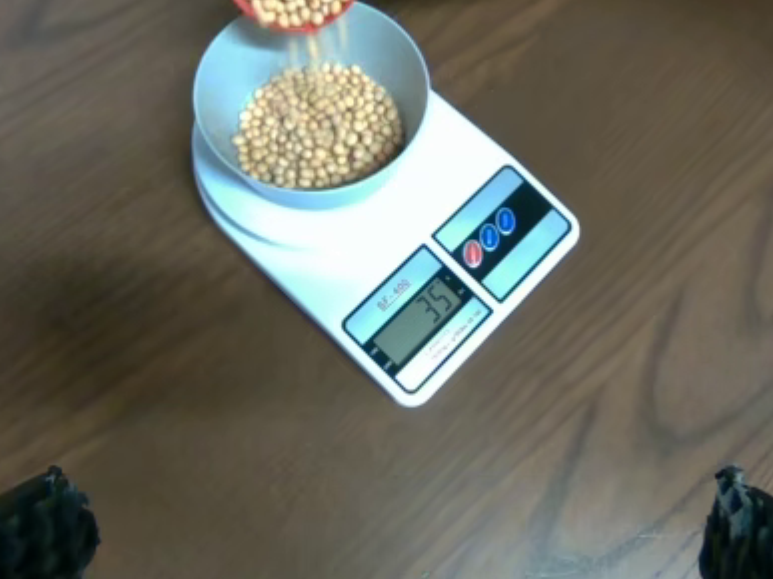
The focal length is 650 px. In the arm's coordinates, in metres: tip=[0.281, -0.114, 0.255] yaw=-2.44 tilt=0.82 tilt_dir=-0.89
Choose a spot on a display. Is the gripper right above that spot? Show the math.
Display: pixel (434, 302)
Where the gripper would land: (387, 532)
Offset right in the picture ≈ 0.024 m
Offset up in the picture ≈ 0.121 m
Picture right, in the arm's axes = (cos(yaw), sin(yaw)) = (cos(-2.44), sin(-2.44)) = (-0.764, -0.645)
Picture up, in the arm's axes = (-sin(yaw), cos(yaw)) = (0.645, -0.764)
Move = offset right × picture right + offset up × picture up = 0.024 × (-0.764, -0.645) + 0.121 × (0.645, -0.764) = (0.060, -0.108) m
New position = tip + move = (0.281, -0.114) + (0.060, -0.108) = (0.341, -0.222) m
Distance to move = √(0.060² + (-0.108)²) = 0.124 m
Lined up (within 0.02 m)? 0.124 ≥ 0.02, so no
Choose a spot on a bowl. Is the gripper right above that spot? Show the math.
Bowl: pixel (248, 52)
Where the gripper would land: (387, 532)
Offset right in the picture ≈ -0.081 m
Offset up in the picture ≈ 0.244 m
Picture right, in the arm's axes = (cos(yaw), sin(yaw)) = (cos(-2.44), sin(-2.44)) = (-0.764, -0.645)
Picture up, in the arm's axes = (-sin(yaw), cos(yaw)) = (0.645, -0.764)
Move = offset right × picture right + offset up × picture up = -0.081 × (-0.764, -0.645) + 0.244 × (0.645, -0.764) = (0.219, -0.134) m
New position = tip + move = (0.281, -0.114) + (0.219, -0.134) = (0.500, -0.248) m
Distance to move = √(0.219² + (-0.134)²) = 0.257 m
Lined up (within 0.02 m)? 0.257 ≥ 0.02, so no
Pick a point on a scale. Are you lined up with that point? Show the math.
Scale: pixel (408, 268)
Where the gripper would land: (387, 532)
Offset right in the picture ≈ 0.009 m
Offset up in the picture ≈ 0.139 m
Picture right, in the arm's axes = (cos(yaw), sin(yaw)) = (cos(-2.44), sin(-2.44)) = (-0.764, -0.645)
Picture up, in the arm's axes = (-sin(yaw), cos(yaw)) = (0.645, -0.764)
Move = offset right × picture right + offset up × picture up = 0.009 × (-0.764, -0.645) + 0.139 × (0.645, -0.764) = (0.083, -0.112) m
New position = tip + move = (0.281, -0.114) + (0.083, -0.112) = (0.364, -0.226) m
Distance to move = √(0.083² + (-0.112)²) = 0.139 m
Lined up (within 0.02 m)? 0.139 ≥ 0.02, so no
